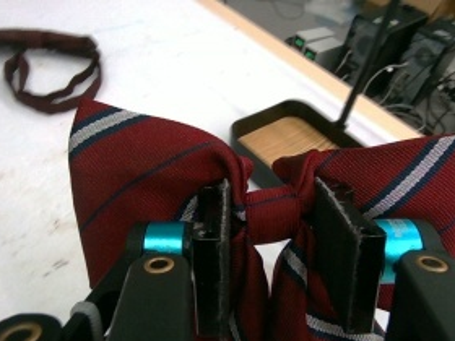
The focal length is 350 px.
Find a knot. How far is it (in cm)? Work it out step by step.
Location: (272, 203)
Edges: (248, 219), (301, 210)
Apparent size = √((301 - 248)² + (219 - 210)²) = 54 px
Physical size ≈ 1.5 cm
Distance = focal length · physical size / apparent size = 350 · 1.5 / 54 = 9.7 cm
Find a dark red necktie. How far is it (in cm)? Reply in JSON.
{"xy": [145, 159], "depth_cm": 9.8}
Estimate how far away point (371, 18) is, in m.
1.402
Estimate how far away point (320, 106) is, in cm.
40.4
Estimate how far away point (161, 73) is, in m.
0.397
